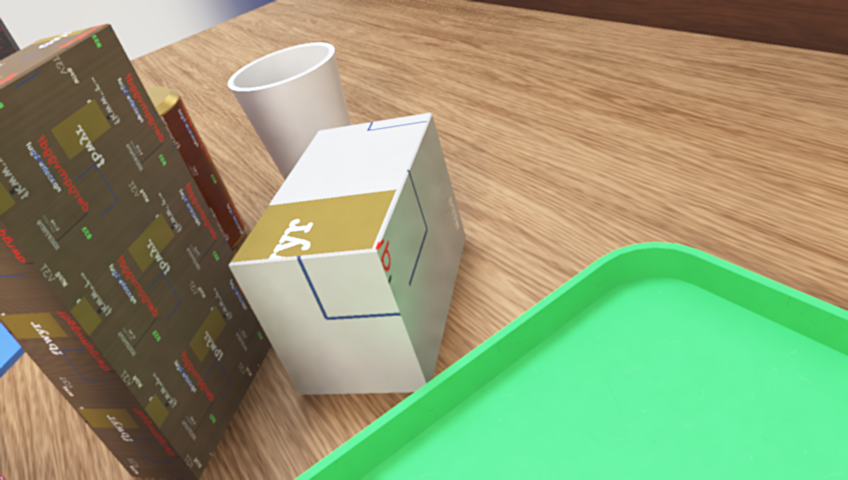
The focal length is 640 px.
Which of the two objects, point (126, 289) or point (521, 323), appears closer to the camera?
point (126, 289)

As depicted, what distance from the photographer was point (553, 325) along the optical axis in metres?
0.30

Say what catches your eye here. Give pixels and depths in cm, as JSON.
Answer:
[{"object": "box", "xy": [358, 259], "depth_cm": 25.3}]

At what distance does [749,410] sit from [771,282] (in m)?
0.06

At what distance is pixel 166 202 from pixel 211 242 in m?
0.03

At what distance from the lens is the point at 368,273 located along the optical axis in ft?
0.84

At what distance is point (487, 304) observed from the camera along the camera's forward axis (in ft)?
1.09

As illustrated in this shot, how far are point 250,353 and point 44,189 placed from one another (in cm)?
13.8

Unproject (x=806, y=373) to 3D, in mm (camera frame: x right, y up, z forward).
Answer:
(147, -51, 248)

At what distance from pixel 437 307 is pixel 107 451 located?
17.8 cm

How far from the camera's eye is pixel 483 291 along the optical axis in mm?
342

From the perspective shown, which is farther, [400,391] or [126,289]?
[400,391]

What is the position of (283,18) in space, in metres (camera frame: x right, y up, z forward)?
(-0.214, 0.338, 0.983)

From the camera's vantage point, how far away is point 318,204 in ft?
0.95

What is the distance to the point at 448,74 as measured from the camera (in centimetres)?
61.2

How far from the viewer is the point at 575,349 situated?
0.947 ft

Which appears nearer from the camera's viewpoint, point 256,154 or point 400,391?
point 400,391

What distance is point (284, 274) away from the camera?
0.873 ft
